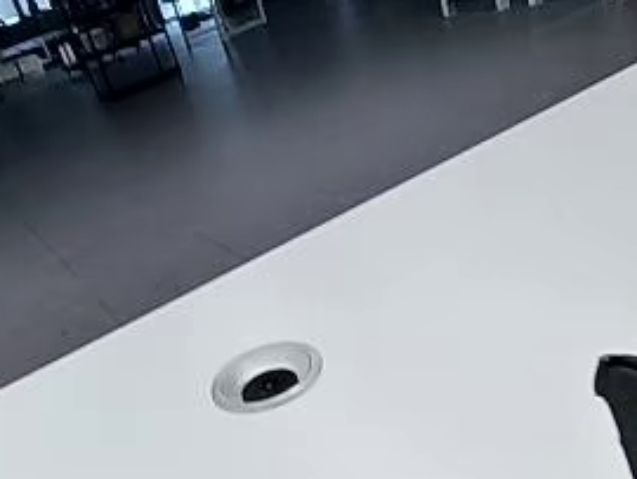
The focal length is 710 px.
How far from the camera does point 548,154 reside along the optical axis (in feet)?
1.830

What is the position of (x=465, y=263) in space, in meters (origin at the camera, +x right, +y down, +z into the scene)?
(0.090, 0.015, 0.442)

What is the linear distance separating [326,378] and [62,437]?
153 mm

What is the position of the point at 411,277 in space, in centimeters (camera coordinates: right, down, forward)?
(5.7, 2.4, 44.2)

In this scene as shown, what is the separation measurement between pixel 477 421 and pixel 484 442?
0.047 ft

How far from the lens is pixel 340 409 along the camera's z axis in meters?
0.342

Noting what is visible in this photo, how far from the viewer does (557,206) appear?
476 mm

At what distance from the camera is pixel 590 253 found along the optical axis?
0.411 m

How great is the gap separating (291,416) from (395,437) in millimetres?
59

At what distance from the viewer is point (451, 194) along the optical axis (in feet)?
1.770

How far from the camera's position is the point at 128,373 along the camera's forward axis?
428 mm

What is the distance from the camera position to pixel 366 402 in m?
0.341

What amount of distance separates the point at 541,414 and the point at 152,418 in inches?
8.02

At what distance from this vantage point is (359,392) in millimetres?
350

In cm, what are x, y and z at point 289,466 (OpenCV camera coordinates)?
(-1.4, 10.3, 31.3)

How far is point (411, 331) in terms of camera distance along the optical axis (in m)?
0.389
